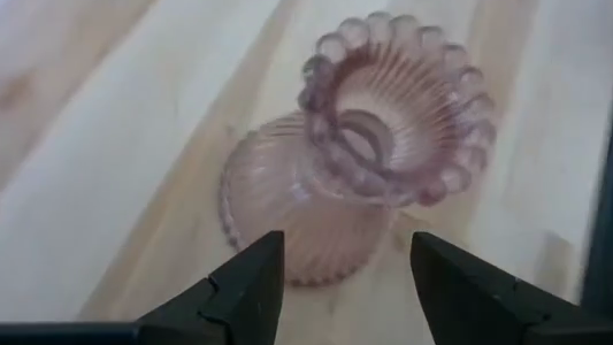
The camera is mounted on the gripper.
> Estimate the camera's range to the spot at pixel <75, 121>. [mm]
The depth is 145 mm.
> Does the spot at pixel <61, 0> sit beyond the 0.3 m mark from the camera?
No
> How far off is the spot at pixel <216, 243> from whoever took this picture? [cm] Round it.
I'd estimate 15 cm.
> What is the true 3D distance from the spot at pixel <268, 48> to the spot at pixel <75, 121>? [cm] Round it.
Estimated: 9 cm.
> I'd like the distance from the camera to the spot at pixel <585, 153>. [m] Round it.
It's about 0.20 m away.
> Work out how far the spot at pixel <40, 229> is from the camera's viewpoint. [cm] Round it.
Depth: 13 cm.
